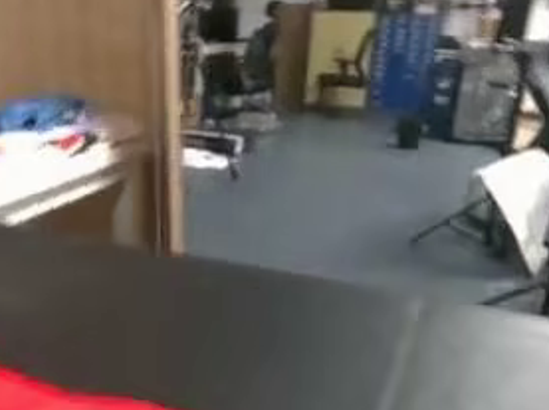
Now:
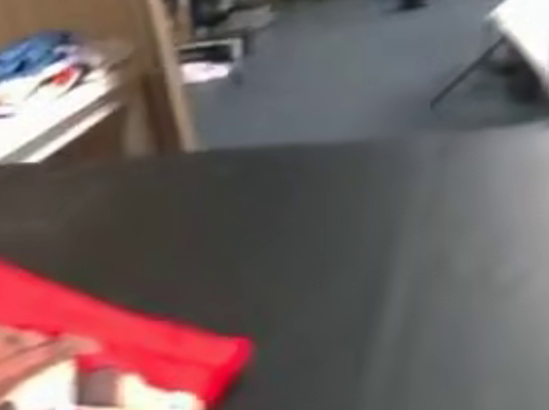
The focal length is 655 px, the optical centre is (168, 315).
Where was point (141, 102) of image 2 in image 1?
[138, 181]
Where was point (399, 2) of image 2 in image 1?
[395, 140]
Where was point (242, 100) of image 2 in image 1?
[236, 196]
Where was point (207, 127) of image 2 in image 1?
[195, 217]
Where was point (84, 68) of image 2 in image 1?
[90, 138]
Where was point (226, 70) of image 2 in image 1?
[225, 162]
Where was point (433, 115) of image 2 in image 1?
[410, 252]
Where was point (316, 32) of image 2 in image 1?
[315, 148]
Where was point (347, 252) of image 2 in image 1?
[322, 409]
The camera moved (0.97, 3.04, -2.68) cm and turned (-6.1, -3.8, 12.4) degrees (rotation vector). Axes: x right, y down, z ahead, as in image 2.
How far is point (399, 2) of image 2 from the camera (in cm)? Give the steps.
Match in image 1: (395, 140)
Lens distortion: small
With the camera's turn undone = (395, 140) rotated by (6.1, 3.8, -12.4) degrees = (401, 5)
Disparity in y = 5 - 2 = 3 px, too small to triangulate
Depth ~ 515.6 cm
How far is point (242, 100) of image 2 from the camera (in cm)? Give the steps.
Match in image 1: (236, 196)
Lens distortion: small
With the camera's turn undone = (236, 196) rotated by (6.1, 3.8, -12.4) degrees = (246, 104)
Disparity in x = 246 - 242 = 4 px, too small to triangulate
Depth ~ 381.1 cm
